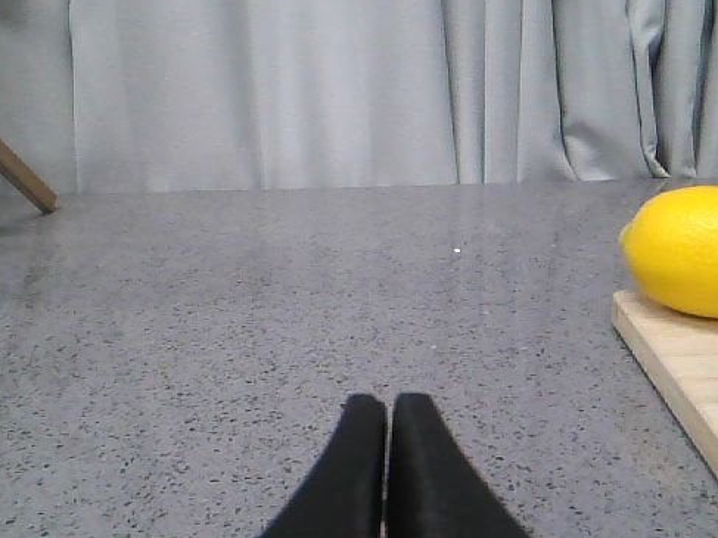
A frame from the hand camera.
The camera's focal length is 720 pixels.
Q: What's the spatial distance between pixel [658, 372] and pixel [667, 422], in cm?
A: 2.5 cm.
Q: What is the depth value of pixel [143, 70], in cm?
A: 68.1 cm.
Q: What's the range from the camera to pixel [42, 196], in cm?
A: 64.6 cm.
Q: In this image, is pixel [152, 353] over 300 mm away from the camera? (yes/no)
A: Yes.
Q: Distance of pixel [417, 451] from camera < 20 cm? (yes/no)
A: Yes.
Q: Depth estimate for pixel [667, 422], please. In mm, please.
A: 307 mm.
